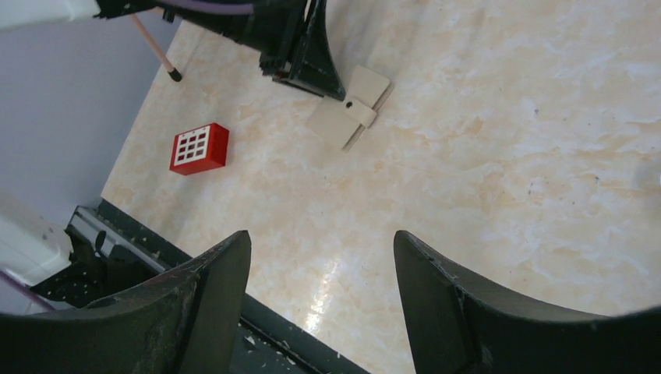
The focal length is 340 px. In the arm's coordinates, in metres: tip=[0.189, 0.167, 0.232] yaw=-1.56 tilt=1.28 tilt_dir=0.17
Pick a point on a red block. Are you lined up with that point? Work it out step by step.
Red block: at (200, 143)
Spot straight below the gripper: (434, 282)
Error right in the image ≈ -0.325 m
Error up in the image ≈ 0.224 m
Image right, in the arm's axes = (cos(yaw), sin(yaw)) = (cos(-1.56), sin(-1.56)) = (0.011, -1.000)
Image up, in the arm's axes = (-sin(yaw), cos(yaw)) = (1.000, 0.011)
Move = error right × image right + error up × image up = -0.325 × (0.011, -1.000) + 0.224 × (1.000, 0.011) = (0.220, 0.327) m
Goal = tip + move = (0.189, 0.167) + (0.220, 0.327) = (0.409, 0.494) m
Length of the move = √(0.220² + 0.327²) = 0.394 m
Lined up (within 0.02 m)? 0.394 ≥ 0.02, so no
